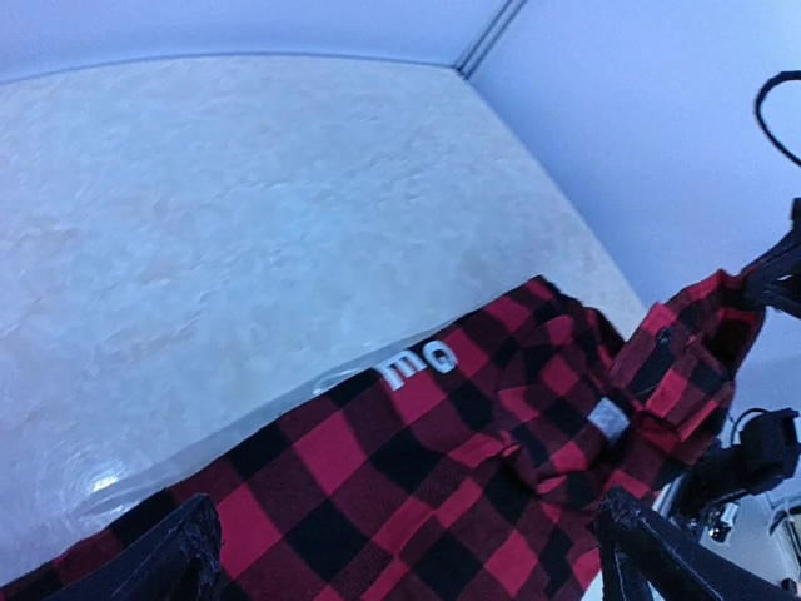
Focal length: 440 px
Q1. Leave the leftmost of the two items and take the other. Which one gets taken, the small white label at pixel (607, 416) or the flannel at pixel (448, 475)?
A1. the small white label

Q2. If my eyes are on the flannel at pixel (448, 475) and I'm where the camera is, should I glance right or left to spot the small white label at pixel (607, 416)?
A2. right

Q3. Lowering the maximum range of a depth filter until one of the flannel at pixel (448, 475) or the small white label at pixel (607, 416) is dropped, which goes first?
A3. the small white label

